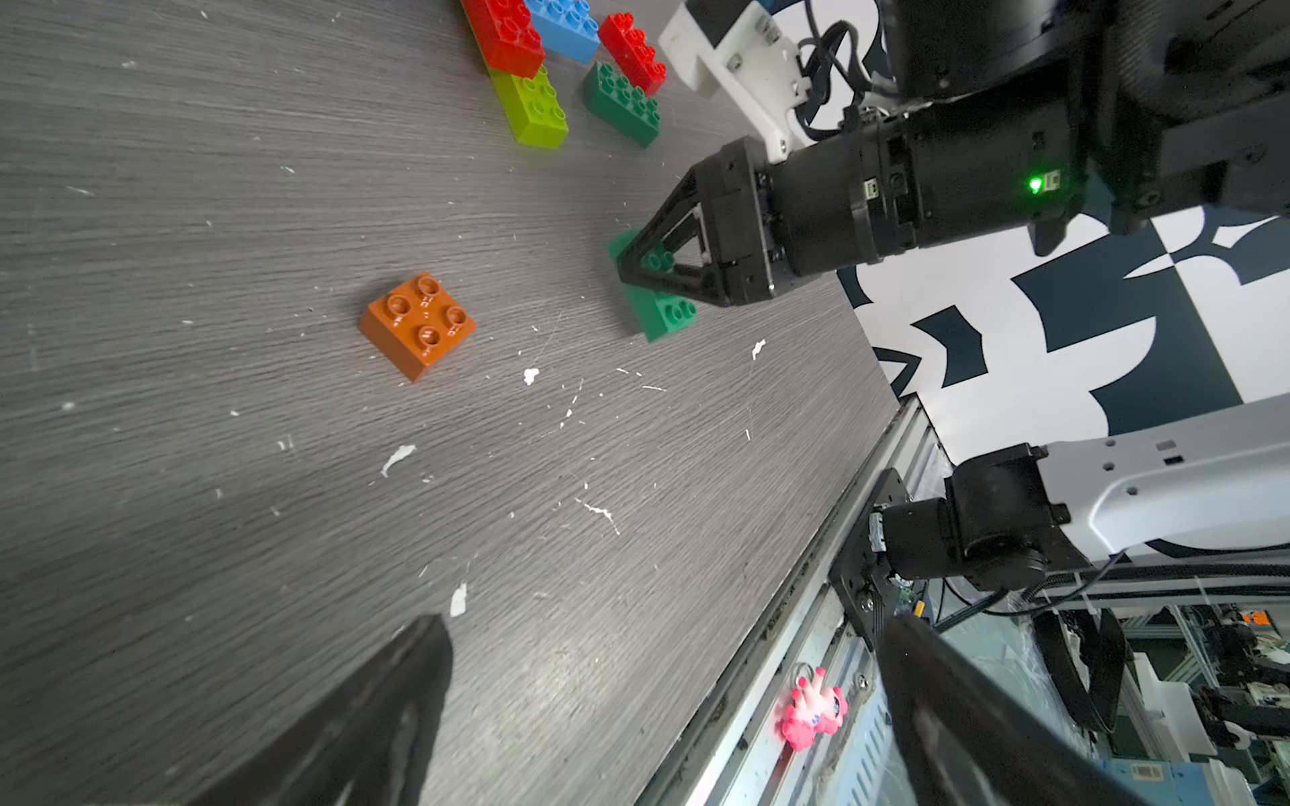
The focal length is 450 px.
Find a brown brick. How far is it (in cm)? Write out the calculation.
Position in the image: (416, 326)
Opposite edges: (383, 352), (448, 294)
Size in the image = sqrt((448 - 383)**2 + (352 - 294)**2) = 87 px
Physical size ~ 3.6 cm
Distance = focal length * physical size / size in the image = 450 * 3.6 / 87 = 18.6 cm
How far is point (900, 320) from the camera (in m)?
0.67
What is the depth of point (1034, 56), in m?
0.15
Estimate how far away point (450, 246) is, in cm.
23.7
